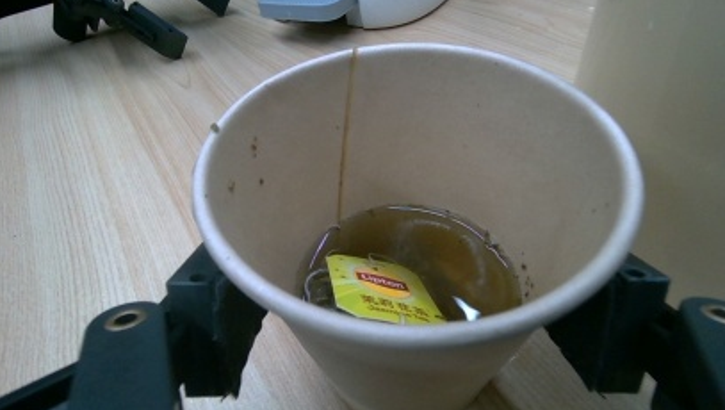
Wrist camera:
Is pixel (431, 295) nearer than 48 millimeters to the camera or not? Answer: No.
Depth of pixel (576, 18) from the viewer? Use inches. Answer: Depth: 10.5 inches.
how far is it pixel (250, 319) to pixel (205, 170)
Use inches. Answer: 1.3 inches
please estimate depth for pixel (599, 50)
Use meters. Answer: Its depth is about 0.111 meters.
